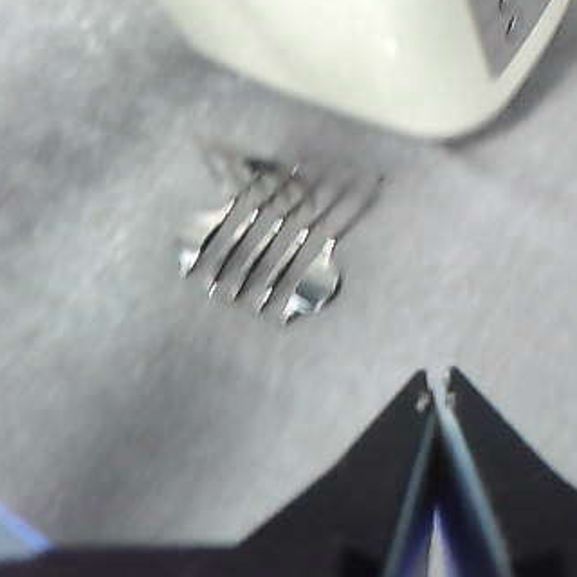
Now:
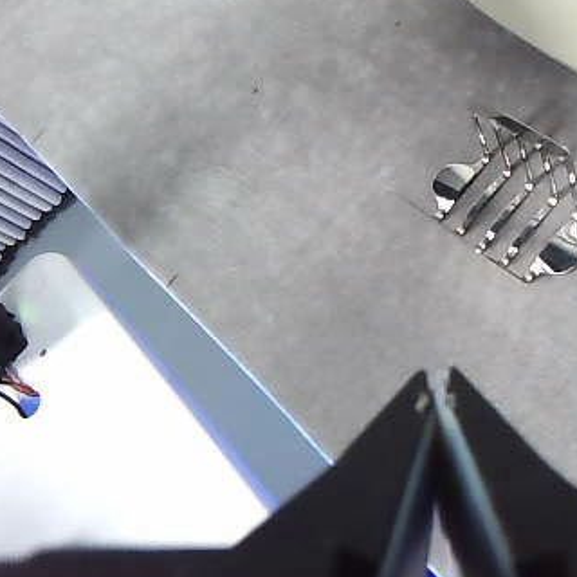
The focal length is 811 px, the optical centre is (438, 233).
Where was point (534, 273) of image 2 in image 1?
[290, 312]
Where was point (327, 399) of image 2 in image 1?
[67, 498]
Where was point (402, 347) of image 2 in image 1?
[151, 421]
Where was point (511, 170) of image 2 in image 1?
[258, 210]
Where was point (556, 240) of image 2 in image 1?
[310, 274]
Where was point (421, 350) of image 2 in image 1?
[172, 421]
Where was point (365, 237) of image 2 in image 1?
[102, 308]
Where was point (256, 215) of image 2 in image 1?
out of view
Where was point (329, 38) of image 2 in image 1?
[50, 109]
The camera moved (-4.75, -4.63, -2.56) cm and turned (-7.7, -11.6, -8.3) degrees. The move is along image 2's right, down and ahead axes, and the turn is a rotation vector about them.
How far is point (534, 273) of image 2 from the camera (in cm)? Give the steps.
Same point in image 1: (290, 312)
Lens distortion: small
Corrected for the turn = (290, 312) rotated by (7.7, 11.6, 8.3) degrees = (454, 192)
Parallax in y = 192 − 273 = -81 px
Pixels from centre = 192 − 233 = -41 px
Depth = (focal length × move down − pixels from centre × move ahead) ÷ parallax = (811 × (-4.63) − (-41) × (-2.56)) ÷ (-81) = (-3754.93 − 104.96) ÷ (-81) = -3859.89 ÷ (-81) = 47.7 cm
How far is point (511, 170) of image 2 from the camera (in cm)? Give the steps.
Same point in image 1: (258, 210)
Lens distortion: small
Corrected for the turn = (258, 210) rotated by (7.7, 11.6, 8.3) degrees = (436, 88)
Parallax in y = 88 − 170 = -82 px
Pixels from centre = 88 − 233 = -145 px
Depth = (focal length × move down − pixels from centre × move ahead) ÷ parallax = (811 × (-4.63) − (-145) × (-2.56)) ÷ (-82) = (-3754.93 − 371.2) ÷ (-82) = -4126.13 ÷ (-82) = 50.3 cm
